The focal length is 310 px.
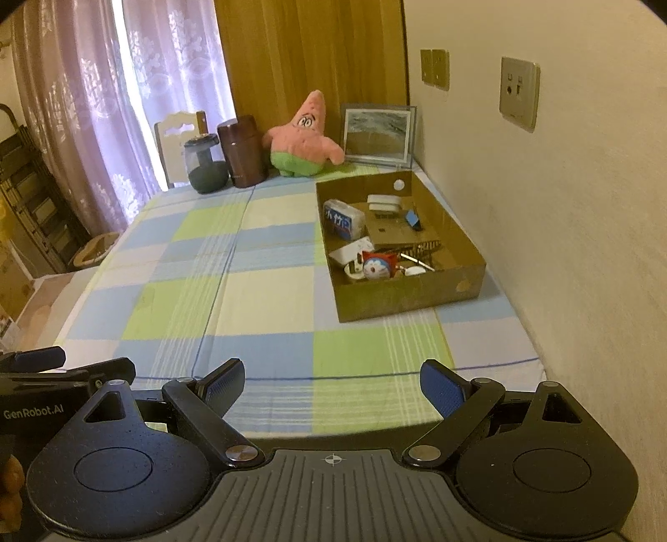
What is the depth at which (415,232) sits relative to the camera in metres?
0.548

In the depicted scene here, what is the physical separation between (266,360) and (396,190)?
464 mm

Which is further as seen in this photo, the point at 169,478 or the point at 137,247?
the point at 137,247

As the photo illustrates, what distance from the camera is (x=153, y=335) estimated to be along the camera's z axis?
44.9 cm

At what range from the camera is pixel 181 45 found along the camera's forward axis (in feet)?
3.734

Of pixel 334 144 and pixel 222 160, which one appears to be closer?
pixel 334 144

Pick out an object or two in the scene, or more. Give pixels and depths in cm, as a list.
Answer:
- blue-and-white tin [343,220]: 53.9 cm
- blue clip [412,219]: 55.6 cm
- white plug [384,200]: 56.1 cm
- brown cardboard box [412,304]: 41.9 cm

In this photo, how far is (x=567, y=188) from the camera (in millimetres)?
252

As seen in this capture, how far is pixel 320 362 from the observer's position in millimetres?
386

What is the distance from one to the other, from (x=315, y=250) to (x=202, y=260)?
23.2 cm

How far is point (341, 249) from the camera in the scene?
0.516 meters

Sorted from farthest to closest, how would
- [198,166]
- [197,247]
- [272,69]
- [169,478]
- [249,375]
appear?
[198,166]
[272,69]
[197,247]
[249,375]
[169,478]

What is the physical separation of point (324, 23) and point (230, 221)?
23.44 inches

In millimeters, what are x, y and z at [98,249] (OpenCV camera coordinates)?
(-1672, -282, 1761)

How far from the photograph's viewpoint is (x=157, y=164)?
5.183 ft

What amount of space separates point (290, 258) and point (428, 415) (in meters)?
0.357

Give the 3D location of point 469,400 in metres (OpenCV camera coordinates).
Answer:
(0.038, 0.031, 0.078)

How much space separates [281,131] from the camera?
2.501 ft
